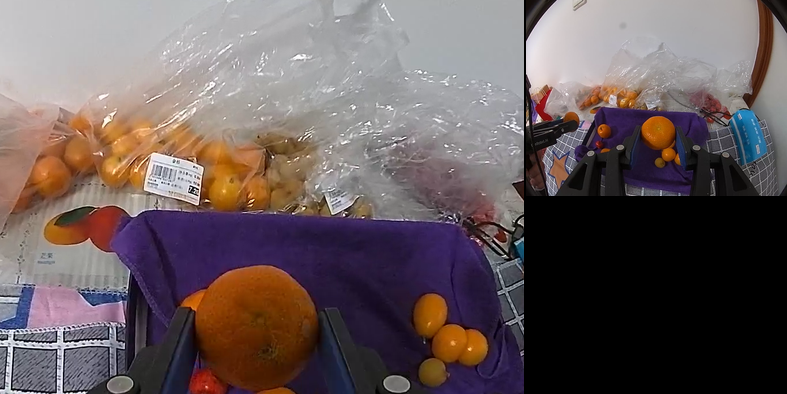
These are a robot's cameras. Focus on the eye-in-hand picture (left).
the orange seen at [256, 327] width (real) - 0.039m
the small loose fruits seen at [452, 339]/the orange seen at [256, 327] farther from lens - the small loose fruits
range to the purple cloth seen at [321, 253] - 0.312m
